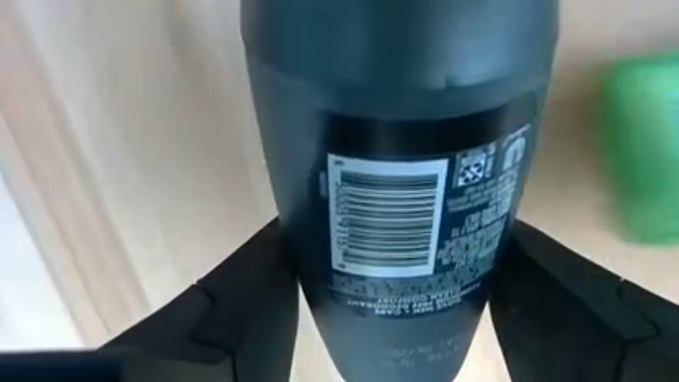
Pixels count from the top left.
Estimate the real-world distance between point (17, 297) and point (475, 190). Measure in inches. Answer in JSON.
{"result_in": 5.6}
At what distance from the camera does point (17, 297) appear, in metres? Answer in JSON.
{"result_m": 0.155}
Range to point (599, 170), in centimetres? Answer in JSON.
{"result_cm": 12.0}
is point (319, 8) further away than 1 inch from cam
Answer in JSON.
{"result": true}
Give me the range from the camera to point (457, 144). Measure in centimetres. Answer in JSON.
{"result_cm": 6.7}
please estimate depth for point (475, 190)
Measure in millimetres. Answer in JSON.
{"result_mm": 73}
